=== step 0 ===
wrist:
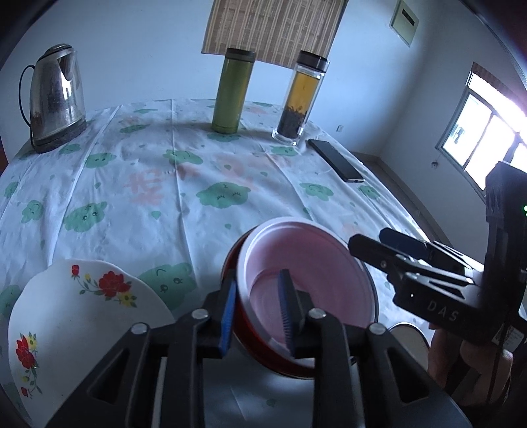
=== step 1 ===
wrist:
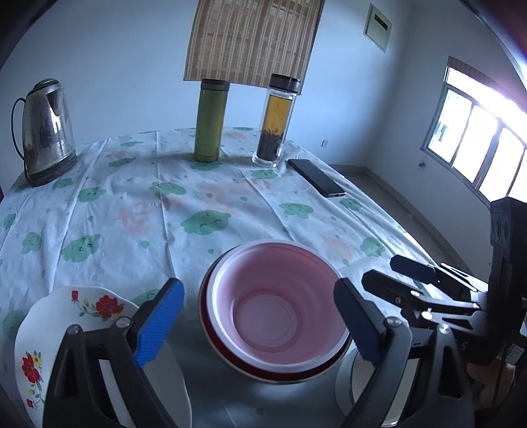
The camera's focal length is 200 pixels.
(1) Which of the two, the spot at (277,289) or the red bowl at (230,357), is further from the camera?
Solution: The spot at (277,289).
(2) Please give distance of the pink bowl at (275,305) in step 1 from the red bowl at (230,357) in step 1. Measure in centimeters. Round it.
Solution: ~9 cm.
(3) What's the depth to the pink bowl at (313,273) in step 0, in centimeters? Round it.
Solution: ~18 cm.
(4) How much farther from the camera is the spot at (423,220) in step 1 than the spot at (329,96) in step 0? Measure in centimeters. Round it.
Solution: 44 cm.
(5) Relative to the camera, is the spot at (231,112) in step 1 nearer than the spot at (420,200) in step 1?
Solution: Yes.
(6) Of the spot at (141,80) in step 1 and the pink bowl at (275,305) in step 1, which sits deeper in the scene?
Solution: The spot at (141,80) in step 1.
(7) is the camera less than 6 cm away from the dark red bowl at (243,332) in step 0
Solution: No.
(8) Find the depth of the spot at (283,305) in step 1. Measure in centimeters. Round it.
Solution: ~19 cm.
